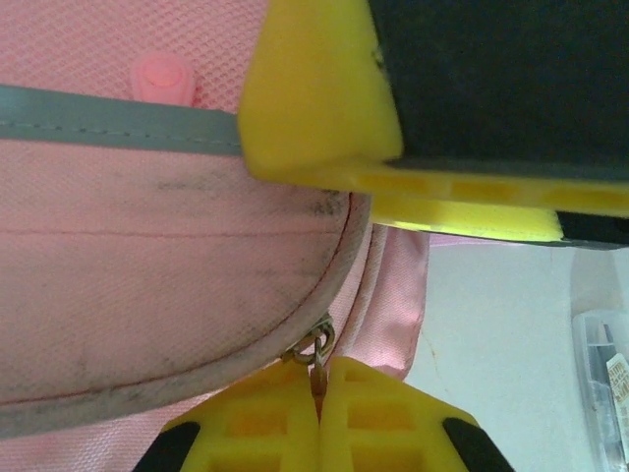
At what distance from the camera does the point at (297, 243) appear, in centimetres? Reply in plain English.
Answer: Seen from the camera, the point at (297, 243) lies at a depth of 7.9 cm.
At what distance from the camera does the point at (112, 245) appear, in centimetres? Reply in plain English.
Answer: Seen from the camera, the point at (112, 245) lies at a depth of 7.0 cm.
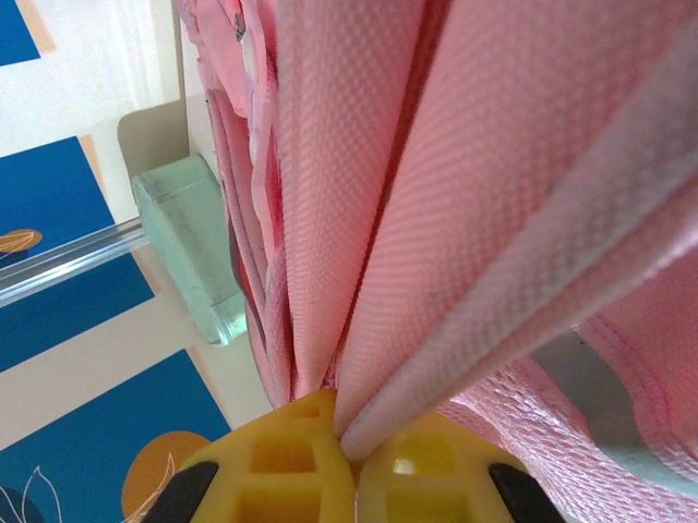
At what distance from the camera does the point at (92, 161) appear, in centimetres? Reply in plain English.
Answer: Seen from the camera, the point at (92, 161) lies at a depth of 59.2 cm.
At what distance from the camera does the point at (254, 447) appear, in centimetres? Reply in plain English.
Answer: Seen from the camera, the point at (254, 447) lies at a depth of 6.9 cm.
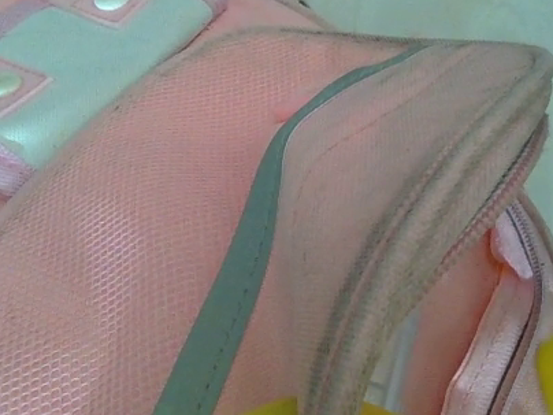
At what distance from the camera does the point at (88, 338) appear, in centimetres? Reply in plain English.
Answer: Seen from the camera, the point at (88, 338) lies at a depth of 14.4 cm.
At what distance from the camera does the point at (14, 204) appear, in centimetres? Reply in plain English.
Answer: Seen from the camera, the point at (14, 204) lies at a depth of 16.7 cm.
